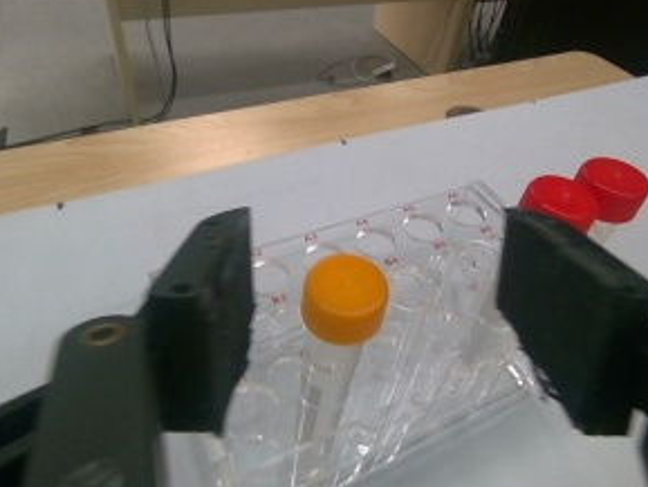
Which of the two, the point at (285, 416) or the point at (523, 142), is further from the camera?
The point at (523, 142)

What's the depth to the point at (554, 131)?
41.1 centimetres

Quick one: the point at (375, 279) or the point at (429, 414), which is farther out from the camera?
The point at (429, 414)

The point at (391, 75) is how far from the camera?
195.9 centimetres

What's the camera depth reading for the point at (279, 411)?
15.1 centimetres

